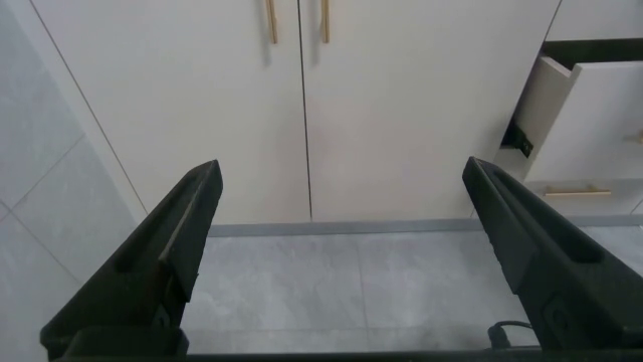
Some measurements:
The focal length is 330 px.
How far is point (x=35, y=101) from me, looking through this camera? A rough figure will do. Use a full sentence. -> The camera is separated from point (x=35, y=101) by 527 mm.
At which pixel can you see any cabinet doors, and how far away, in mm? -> (x=297, y=103), 619 mm
